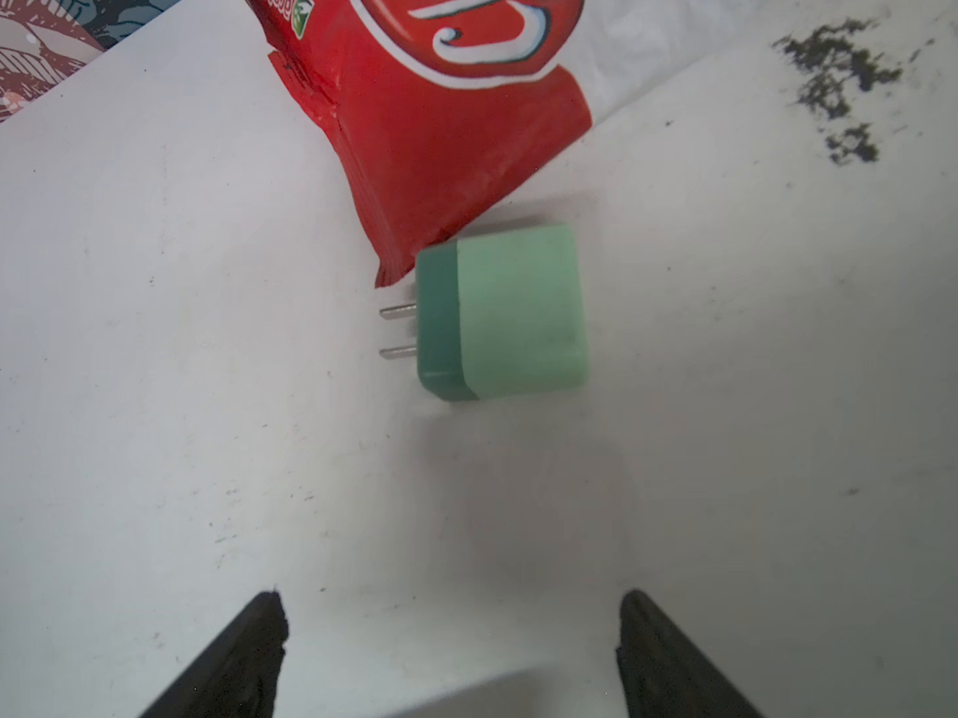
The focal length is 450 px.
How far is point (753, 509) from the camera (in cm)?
11.1
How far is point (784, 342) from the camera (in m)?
0.118
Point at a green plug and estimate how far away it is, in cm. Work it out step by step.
Location: (499, 312)
Edges: (417, 324), (582, 304)
Size in pixels = sqrt((582 - 417)**2 + (324 - 304)**2) = 166 px
Physical size ~ 4.4 cm
Distance from the camera = focal length * physical size / size in pixels = 450 * 4.4 / 166 = 11.9 cm
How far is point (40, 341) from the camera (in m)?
0.221
